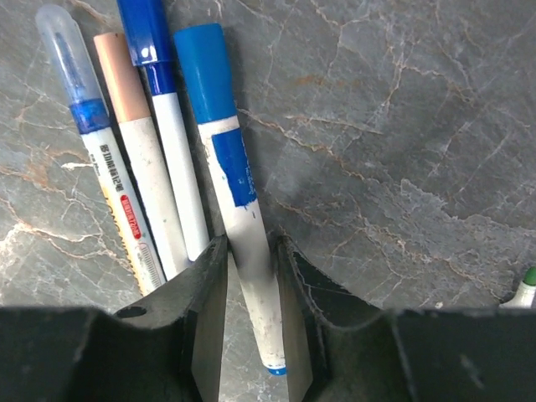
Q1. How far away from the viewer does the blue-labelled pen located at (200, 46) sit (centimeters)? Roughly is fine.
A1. Approximately 12cm.

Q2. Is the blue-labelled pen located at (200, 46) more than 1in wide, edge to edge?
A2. no

